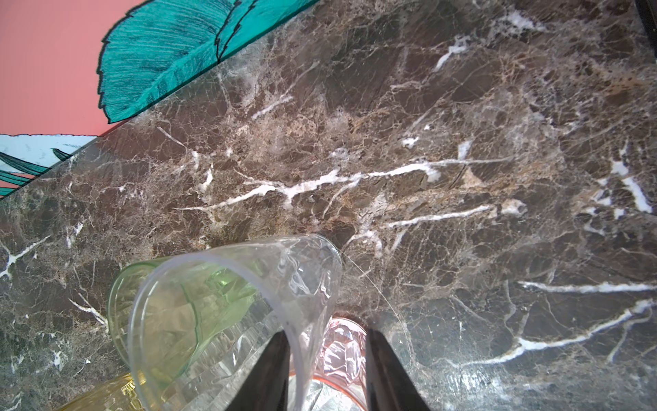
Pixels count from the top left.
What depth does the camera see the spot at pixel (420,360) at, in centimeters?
Approximately 20.6 centimeters.
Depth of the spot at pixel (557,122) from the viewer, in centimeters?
Close to 17.1 centimeters.
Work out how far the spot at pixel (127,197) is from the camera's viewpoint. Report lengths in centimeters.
28.6 centimeters or so.
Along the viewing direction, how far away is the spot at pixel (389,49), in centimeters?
The depth is 19.8 centimeters.
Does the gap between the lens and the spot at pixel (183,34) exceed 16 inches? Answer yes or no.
No
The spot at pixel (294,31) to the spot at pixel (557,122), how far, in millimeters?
roughly 228 millimeters
